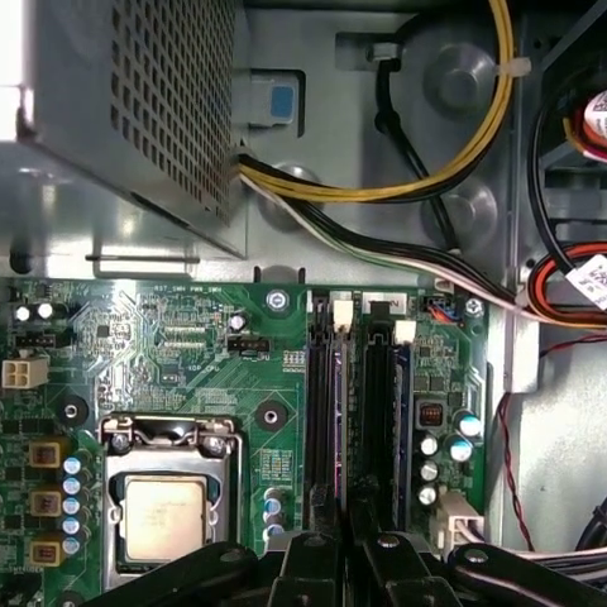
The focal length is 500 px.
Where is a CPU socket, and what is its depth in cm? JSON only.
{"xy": [173, 468], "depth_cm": 18.2}
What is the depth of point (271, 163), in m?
0.196
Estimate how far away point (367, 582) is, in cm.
9.3
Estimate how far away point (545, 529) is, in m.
0.201
